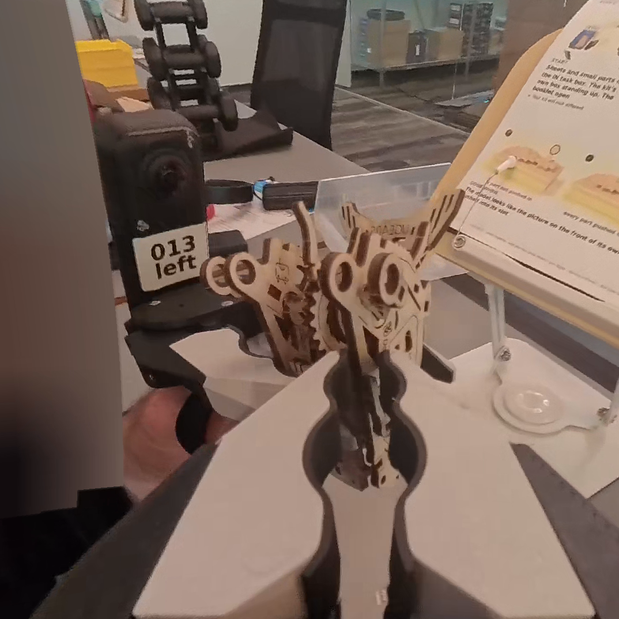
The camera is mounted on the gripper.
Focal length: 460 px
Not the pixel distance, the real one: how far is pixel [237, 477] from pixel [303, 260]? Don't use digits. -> one hundred four millimetres
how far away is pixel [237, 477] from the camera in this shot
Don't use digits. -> eighty-three millimetres
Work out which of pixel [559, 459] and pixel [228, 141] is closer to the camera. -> pixel [559, 459]
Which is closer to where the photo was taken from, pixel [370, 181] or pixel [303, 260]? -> pixel [303, 260]
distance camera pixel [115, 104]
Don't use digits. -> one thousand five hundred thirty-four millimetres
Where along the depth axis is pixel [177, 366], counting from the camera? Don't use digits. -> one hundred ninety millimetres
